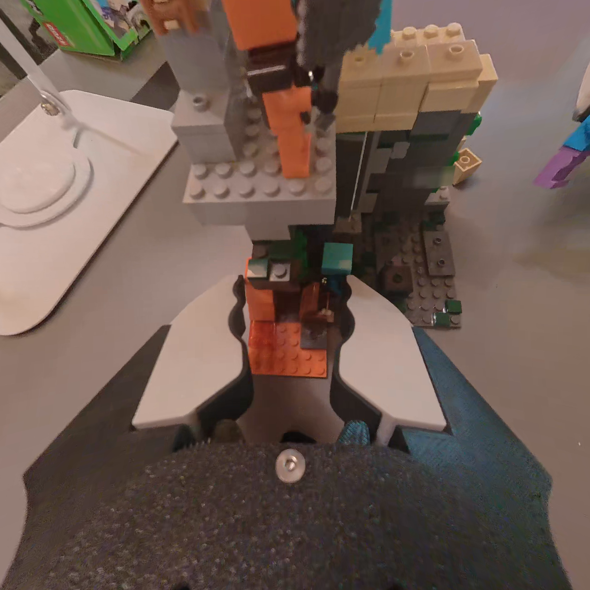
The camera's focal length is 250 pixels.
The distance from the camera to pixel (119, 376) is 7.0cm.
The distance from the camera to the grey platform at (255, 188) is 7.8cm.
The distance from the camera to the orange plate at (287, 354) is 15.1cm.
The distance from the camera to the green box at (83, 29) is 25.1cm.
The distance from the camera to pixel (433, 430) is 6.0cm.
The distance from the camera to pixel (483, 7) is 25.3cm.
